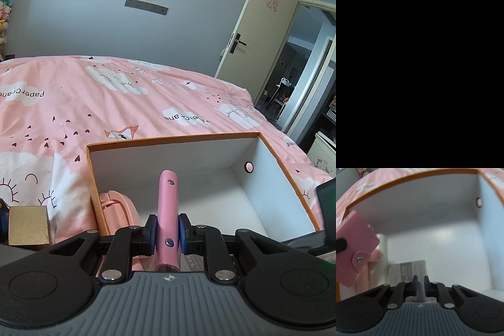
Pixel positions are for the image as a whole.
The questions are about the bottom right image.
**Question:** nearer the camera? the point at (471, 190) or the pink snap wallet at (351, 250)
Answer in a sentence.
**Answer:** Of the point at (471, 190) and the pink snap wallet at (351, 250), the camera is closer to the pink snap wallet at (351, 250).

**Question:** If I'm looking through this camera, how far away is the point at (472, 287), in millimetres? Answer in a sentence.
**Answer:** The point at (472, 287) is at a depth of 160 millimetres.

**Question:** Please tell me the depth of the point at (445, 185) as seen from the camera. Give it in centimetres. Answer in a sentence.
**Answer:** The range from the camera to the point at (445, 185) is 15 centimetres.

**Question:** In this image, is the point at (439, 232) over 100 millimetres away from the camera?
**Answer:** Yes

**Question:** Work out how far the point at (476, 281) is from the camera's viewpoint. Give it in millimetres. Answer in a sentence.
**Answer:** The point at (476, 281) is at a depth of 161 millimetres.

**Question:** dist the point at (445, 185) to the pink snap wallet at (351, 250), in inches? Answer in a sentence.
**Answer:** The direct distance between the point at (445, 185) and the pink snap wallet at (351, 250) works out to 8 inches.

